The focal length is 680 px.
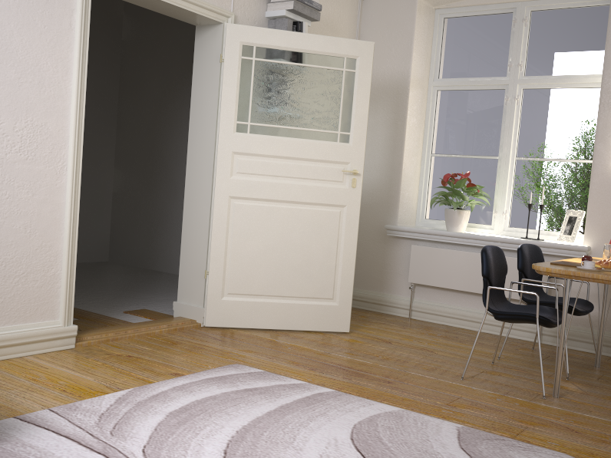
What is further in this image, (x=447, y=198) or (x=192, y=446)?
(x=447, y=198)

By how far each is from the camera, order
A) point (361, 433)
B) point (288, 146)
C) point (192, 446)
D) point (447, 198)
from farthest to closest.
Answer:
point (447, 198)
point (288, 146)
point (361, 433)
point (192, 446)

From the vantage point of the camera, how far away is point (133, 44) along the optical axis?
8150 mm

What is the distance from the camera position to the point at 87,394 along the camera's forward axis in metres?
3.24

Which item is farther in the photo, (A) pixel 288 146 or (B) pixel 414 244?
(B) pixel 414 244

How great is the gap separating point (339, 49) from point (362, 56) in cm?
18

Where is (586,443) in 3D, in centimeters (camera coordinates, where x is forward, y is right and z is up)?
(307, 129, -99)

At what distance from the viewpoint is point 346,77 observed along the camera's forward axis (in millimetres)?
4987

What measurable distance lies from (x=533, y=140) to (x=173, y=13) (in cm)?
314

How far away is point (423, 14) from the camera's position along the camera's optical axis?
20.0 feet

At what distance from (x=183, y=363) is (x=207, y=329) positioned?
962 millimetres

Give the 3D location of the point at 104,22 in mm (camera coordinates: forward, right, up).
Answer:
(8043, -2352, 2409)

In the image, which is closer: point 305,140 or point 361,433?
point 361,433

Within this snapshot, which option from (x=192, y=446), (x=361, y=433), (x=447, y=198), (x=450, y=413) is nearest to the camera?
(x=192, y=446)

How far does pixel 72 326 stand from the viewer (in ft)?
13.2

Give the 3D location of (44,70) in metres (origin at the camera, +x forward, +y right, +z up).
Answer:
(3.77, -1.43, 0.86)

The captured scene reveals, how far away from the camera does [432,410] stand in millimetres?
3391

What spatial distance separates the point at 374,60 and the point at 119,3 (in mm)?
3638

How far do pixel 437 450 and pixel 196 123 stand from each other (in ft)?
10.1

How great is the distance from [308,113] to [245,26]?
744mm

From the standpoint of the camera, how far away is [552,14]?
5.71m

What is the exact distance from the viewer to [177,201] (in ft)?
25.3

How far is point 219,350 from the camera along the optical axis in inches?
169
